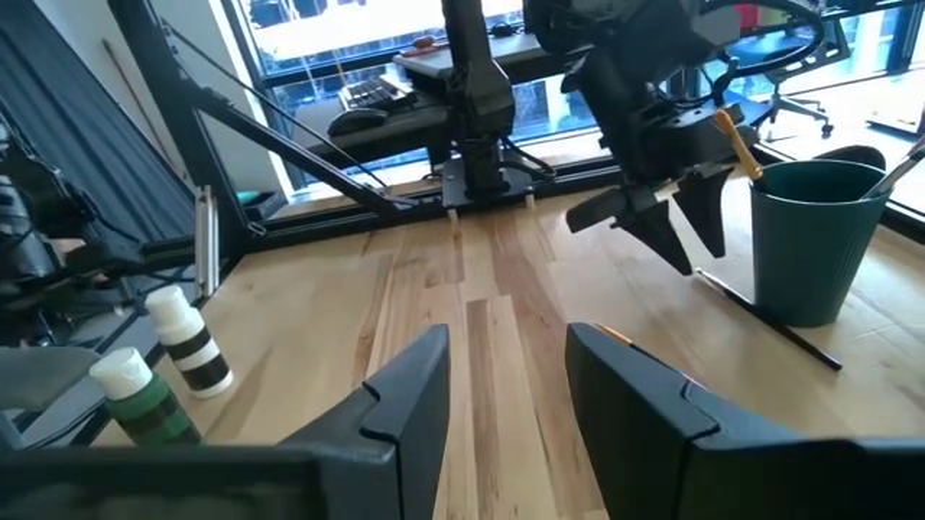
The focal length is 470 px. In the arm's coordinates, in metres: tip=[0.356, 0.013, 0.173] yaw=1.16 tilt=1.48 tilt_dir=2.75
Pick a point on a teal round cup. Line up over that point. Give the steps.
Teal round cup: pixel (814, 221)
Where the gripper would land: below the picture
Offset right in the picture ≈ 0.199 m
Offset up in the picture ≈ 0.195 m
Picture right, in the arm's axes = (cos(yaw), sin(yaw)) = (cos(1.16), sin(1.16)) = (0.399, 0.917)
Picture up, in the arm's axes = (-sin(yaw), cos(yaw)) = (-0.917, 0.399)
Move = offset right × picture right + offset up × picture up = 0.199 × (0.399, 0.917) + 0.195 × (-0.917, 0.399) = (-0.099, 0.260) m
Target = tip + move = (0.356, 0.013) + (-0.099, 0.260) = (0.257, 0.273) m
Length of the move = √((-0.099)² + 0.260²) = 0.278 m
Already lined up (within 0.02 m)? 0.278 ≥ 0.02, so no
